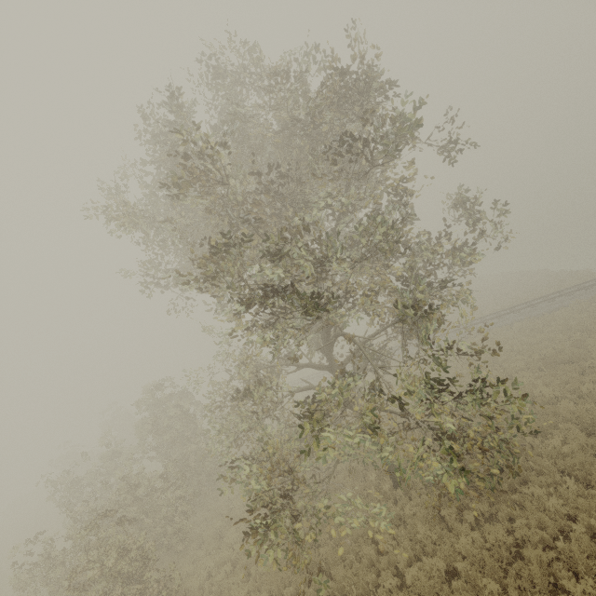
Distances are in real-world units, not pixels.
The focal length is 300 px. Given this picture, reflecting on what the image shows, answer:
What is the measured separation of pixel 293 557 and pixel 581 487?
8.24 metres

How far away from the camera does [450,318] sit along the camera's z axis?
35.0 metres

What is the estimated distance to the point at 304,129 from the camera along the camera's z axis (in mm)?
8094

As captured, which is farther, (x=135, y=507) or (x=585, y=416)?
(x=135, y=507)

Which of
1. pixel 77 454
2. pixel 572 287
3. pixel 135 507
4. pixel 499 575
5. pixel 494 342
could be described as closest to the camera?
pixel 499 575

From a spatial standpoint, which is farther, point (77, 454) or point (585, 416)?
point (77, 454)

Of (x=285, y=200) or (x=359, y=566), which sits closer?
(x=285, y=200)

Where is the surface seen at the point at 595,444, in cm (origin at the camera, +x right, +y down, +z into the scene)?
(970, 478, 972)

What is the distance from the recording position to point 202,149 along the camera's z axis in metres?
6.06

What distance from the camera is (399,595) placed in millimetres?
7375

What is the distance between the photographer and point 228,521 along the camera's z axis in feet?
46.4

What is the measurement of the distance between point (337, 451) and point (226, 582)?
6.35 meters

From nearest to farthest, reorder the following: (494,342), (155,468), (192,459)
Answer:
(192,459) → (494,342) → (155,468)

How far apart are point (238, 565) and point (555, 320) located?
79.8 ft

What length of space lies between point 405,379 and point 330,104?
24.0 feet

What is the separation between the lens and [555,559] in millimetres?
7262

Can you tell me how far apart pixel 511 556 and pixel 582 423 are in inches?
237

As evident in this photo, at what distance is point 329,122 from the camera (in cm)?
821

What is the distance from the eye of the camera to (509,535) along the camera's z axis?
327 inches

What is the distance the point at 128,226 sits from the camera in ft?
31.6

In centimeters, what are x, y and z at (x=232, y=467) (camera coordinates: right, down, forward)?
(-199, 512, 902)
